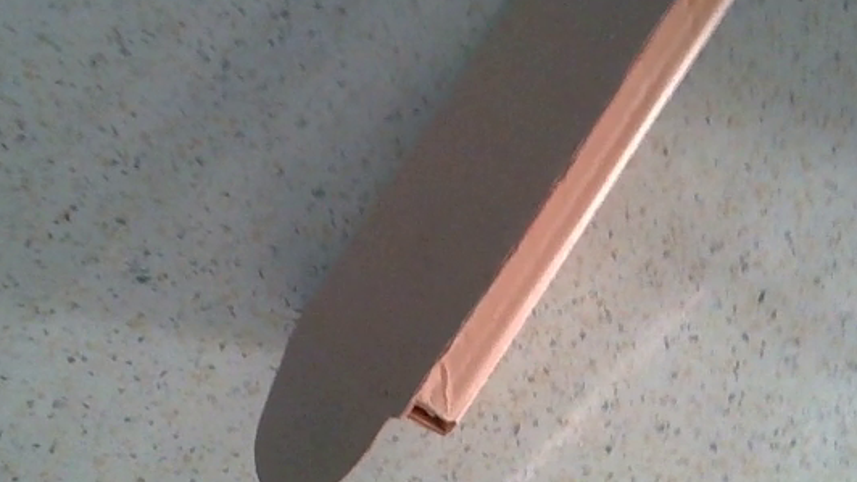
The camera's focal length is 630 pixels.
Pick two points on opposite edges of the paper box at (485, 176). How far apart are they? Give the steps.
Real size ≈ 4.1 cm
Endpoints: (422, 135), (578, 237)
Size in the image = √((578 − 422)² + (237 − 135)²) = 186 px
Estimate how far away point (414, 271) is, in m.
0.122
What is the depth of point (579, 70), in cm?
11.9
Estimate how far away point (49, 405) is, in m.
0.230
